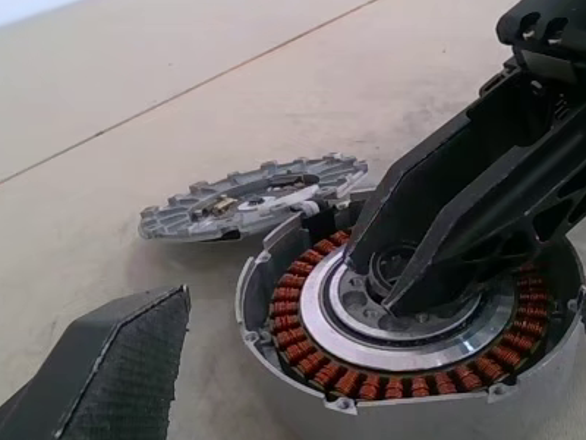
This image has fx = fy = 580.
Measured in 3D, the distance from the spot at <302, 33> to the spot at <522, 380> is 367 mm.
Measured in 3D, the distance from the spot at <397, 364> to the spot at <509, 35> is 91 mm.
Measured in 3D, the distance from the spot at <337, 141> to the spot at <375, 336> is 159 mm.
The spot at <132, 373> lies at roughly 79 mm from the camera.
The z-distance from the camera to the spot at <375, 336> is 144 mm.
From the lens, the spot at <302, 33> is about 441 mm away.
